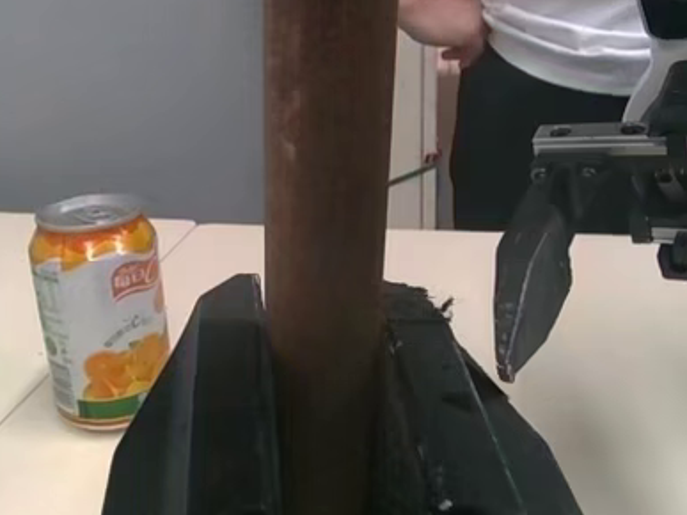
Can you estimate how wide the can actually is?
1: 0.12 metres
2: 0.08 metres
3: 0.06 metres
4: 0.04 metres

3

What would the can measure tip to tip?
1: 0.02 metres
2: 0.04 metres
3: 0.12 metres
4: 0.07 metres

3

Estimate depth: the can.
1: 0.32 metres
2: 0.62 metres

1

